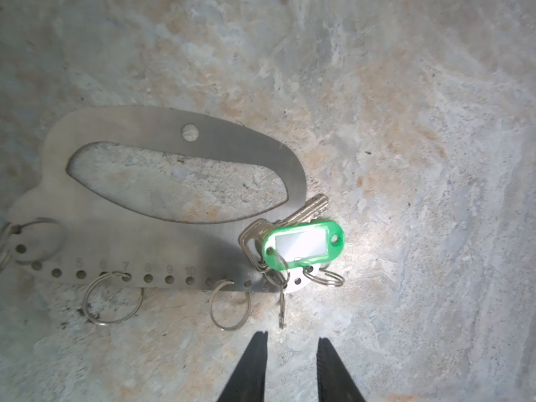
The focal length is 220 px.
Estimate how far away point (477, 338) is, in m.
0.165
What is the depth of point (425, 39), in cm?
12.6
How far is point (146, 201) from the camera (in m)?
0.114
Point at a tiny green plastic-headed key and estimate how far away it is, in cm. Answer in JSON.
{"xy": [307, 245], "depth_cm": 12.7}
